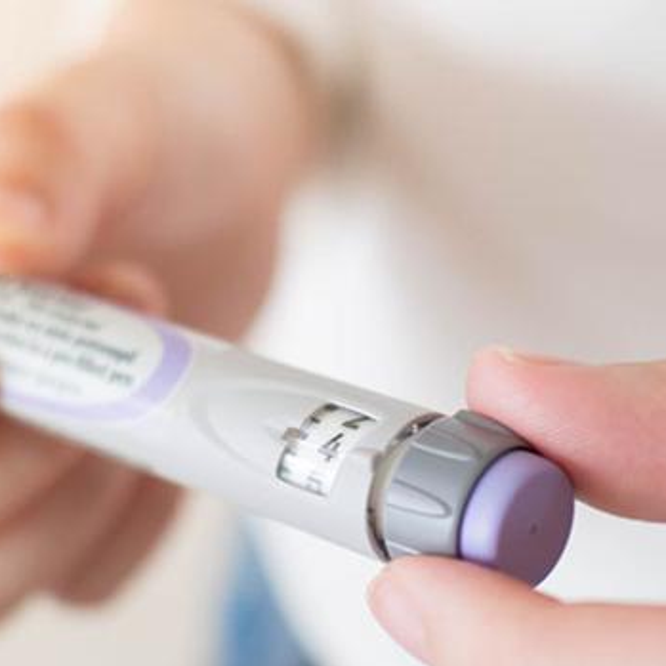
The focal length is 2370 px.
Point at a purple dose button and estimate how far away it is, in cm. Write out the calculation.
Pixel: (518, 518)
Edges: (499, 569), (541, 457)
Size in pixels = sqrt((541 - 499)**2 + (569 - 457)**2) = 120 px
Actual size ~ 1.4 cm
Depth = focal length * actual size / size in pixels = 2370 * 1.4 / 120 = 27.6 cm
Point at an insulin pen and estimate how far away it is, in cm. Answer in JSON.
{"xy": [172, 395], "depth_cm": 32.7}
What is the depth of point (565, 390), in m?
0.284
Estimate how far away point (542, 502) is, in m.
0.284
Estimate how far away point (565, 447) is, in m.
0.286
